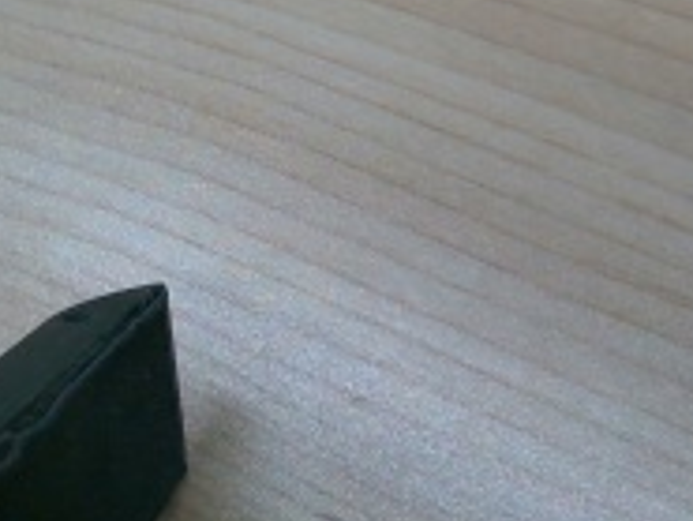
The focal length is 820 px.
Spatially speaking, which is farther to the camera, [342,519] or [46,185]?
[46,185]

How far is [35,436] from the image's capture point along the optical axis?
6.6 cm

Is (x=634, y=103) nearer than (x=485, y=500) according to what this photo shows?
No

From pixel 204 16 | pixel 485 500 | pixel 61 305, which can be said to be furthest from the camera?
pixel 204 16

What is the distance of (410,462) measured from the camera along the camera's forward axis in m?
0.103

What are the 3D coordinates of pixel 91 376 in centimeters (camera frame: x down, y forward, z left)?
(1.0, 7.4, 2.2)

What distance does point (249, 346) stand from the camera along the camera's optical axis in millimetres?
113

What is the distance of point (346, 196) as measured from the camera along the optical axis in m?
0.121

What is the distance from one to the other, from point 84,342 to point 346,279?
4.5cm

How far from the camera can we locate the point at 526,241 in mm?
114

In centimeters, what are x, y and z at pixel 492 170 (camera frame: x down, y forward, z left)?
(-1.3, 12.0, -2.2)

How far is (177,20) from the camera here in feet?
0.463

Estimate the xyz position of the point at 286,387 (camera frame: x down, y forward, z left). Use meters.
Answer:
(0.017, 0.110, 0.007)

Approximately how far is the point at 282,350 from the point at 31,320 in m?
0.035

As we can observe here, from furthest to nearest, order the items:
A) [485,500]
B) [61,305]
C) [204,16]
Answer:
[204,16]
[61,305]
[485,500]

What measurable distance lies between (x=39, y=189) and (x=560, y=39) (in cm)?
8.4

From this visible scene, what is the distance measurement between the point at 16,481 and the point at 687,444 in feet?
0.249

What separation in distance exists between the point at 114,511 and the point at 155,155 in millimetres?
65

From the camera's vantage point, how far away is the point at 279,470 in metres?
0.105

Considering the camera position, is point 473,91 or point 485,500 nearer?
point 485,500

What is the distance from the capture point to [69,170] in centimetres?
13.0

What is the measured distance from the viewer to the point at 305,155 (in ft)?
0.412
